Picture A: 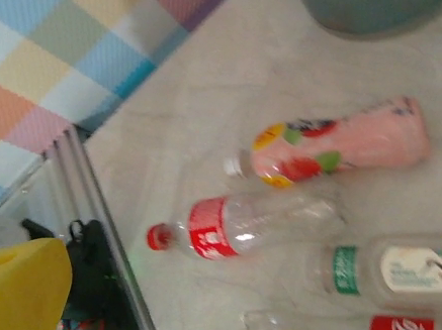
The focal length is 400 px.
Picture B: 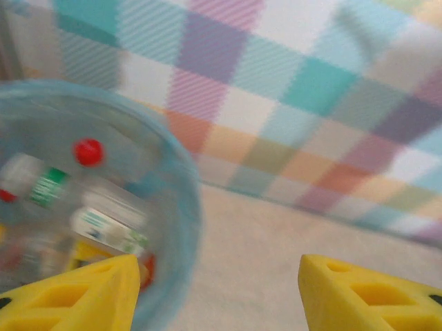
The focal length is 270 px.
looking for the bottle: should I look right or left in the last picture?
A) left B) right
A) left
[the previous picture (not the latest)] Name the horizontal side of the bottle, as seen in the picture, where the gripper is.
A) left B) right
A) left
